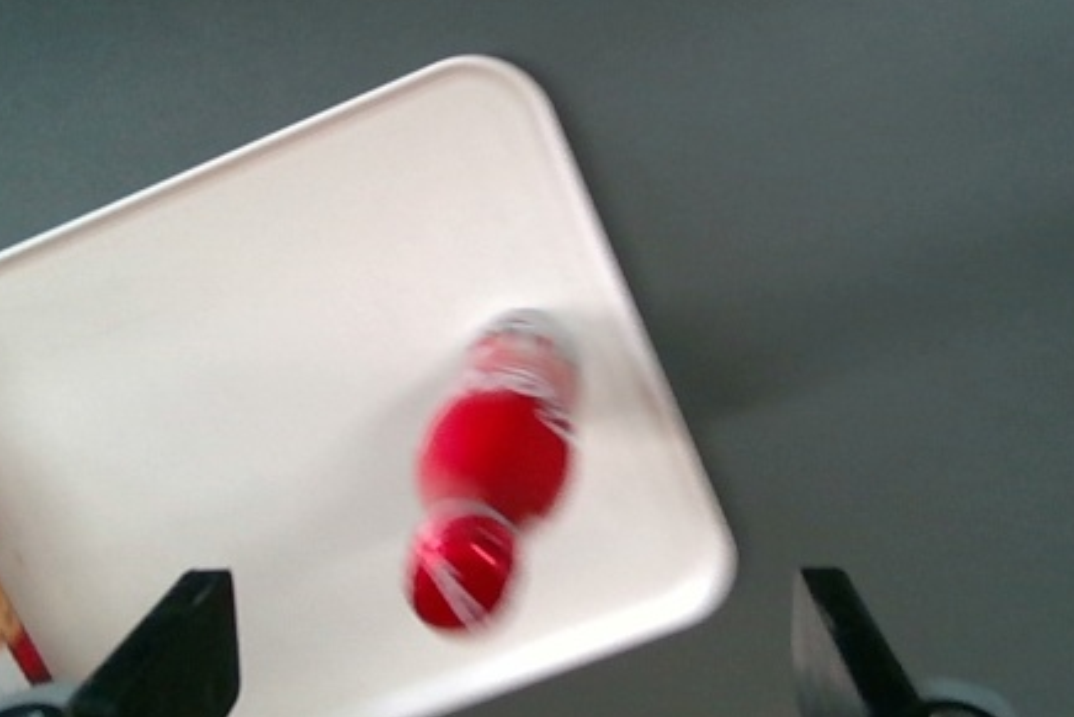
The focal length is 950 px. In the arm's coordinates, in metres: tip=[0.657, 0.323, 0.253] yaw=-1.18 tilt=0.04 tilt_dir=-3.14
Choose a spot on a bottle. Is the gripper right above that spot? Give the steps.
Bottle: at (496, 457)
Where the gripper would land: (553, 288)
Error right in the picture ≈ -0.013 m
Error up in the picture ≈ -0.023 m
Picture right, in the arm's axes = (cos(yaw), sin(yaw)) = (cos(-1.18), sin(-1.18)) = (0.381, -0.925)
Picture up, in the arm's axes = (-sin(yaw), cos(yaw)) = (0.925, 0.381)
Move = error right × picture right + error up × picture up = -0.013 × (0.381, -0.925) + (-0.023) × (0.925, 0.381) = (-0.026, 0.003) m
New position = tip + move = (0.657, 0.323) + (-0.026, 0.003) = (0.631, 0.326) m
Distance to move = √((-0.026)² + 0.003²) = 0.026 m
Lined up (within 0.02 m)? 0.026 ≥ 0.02, so no
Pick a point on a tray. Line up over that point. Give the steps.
Tray: at (213, 405)
Where the gripper would land: (553, 288)
Error right in the picture ≈ -0.151 m
Error up in the picture ≈ -0.049 m
Picture right, in the arm's axes = (cos(yaw), sin(yaw)) = (cos(-1.18), sin(-1.18)) = (0.381, -0.925)
Picture up, in the arm's axes = (-sin(yaw), cos(yaw)) = (0.925, 0.381)
Move = error right × picture right + error up × picture up = -0.151 × (0.381, -0.925) + (-0.049) × (0.925, 0.381) = (-0.103, 0.121) m
New position = tip + move = (0.657, 0.323) + (-0.103, 0.121) = (0.554, 0.444) m
Distance to move = √((-0.103)² + 0.121²) = 0.159 m
Lined up already (within 0.02 m)? 0.159 ≥ 0.02, so no
